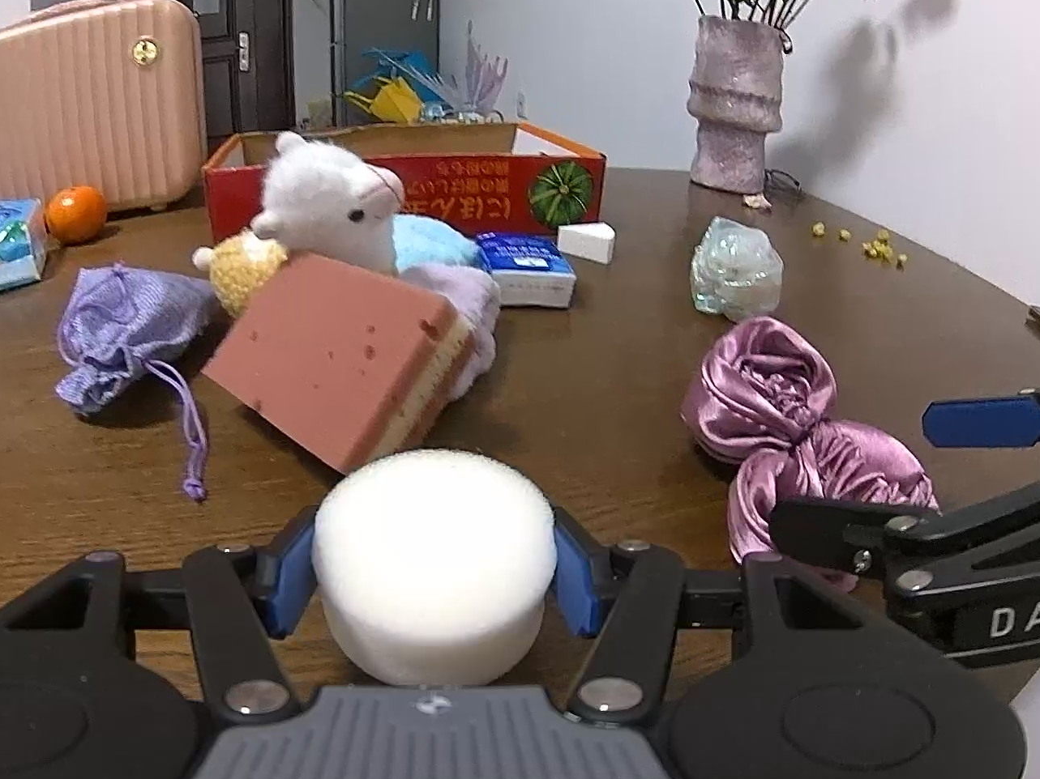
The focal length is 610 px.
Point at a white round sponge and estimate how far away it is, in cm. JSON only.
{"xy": [434, 564], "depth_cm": 11.9}
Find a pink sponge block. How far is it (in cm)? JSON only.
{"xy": [347, 369], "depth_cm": 21.0}
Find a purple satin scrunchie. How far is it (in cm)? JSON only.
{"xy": [797, 430], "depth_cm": 18.9}
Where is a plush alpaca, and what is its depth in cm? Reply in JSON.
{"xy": [335, 211], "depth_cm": 24.6}
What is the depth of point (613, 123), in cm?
140.5
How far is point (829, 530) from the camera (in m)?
0.126
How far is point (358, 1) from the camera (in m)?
2.640
